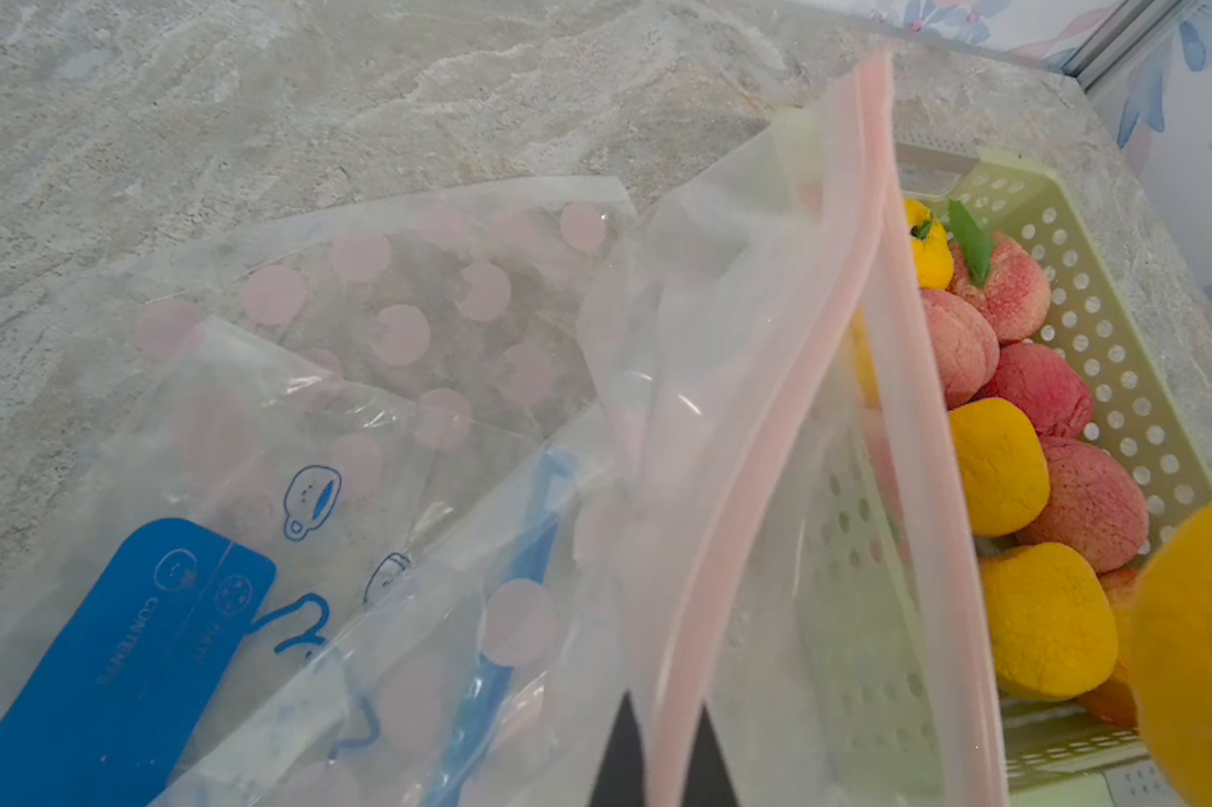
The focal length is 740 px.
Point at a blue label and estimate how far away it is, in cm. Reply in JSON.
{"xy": [108, 701], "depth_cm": 22.3}
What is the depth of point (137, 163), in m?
0.316
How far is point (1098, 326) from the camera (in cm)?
43.3
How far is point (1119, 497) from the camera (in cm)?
35.8
